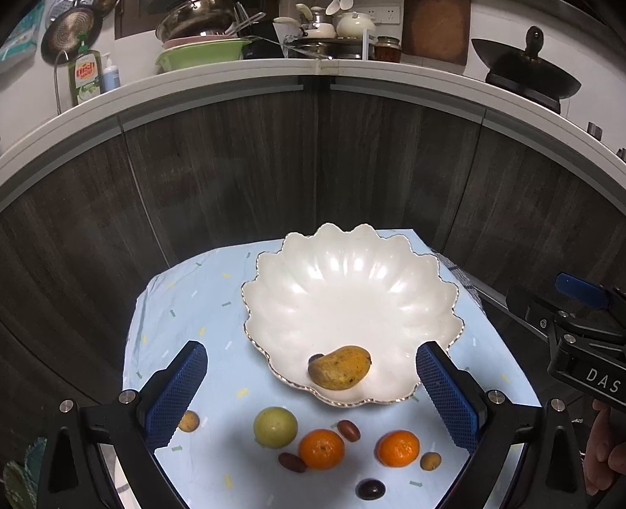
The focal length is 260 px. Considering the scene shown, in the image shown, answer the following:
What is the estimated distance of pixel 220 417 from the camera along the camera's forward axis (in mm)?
238

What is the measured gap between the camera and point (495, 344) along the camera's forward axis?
29.9 centimetres

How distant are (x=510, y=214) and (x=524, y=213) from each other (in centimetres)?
3.1

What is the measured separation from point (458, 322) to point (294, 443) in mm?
240

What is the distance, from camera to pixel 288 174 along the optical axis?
0.604 m

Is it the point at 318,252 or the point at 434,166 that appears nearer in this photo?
the point at 318,252

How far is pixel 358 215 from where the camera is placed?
0.646 metres

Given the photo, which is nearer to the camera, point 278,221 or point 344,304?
point 344,304

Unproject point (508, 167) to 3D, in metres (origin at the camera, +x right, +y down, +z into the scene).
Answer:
(0.335, -0.155, 0.325)

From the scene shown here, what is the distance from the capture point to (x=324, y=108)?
54.4 centimetres

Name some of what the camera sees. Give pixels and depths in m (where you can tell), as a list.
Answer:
- white scalloped bowl (347, 292): 0.384 m
- dark grape (370, 488)
- yellow mango (339, 367): 0.250 m
- light blue cloth (214, 287): 0.391 m
- green round fruit (275, 427): 0.206 m
- small dark fruit (316, 357)

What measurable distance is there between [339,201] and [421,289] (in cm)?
38.2

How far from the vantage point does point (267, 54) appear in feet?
2.487

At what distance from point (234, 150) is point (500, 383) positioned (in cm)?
60.7

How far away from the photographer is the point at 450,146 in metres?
0.391

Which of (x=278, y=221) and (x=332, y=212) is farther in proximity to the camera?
(x=332, y=212)

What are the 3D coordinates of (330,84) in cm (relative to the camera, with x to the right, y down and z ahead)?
(4.1, -39.5, 49.4)

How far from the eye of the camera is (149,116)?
30.3 centimetres
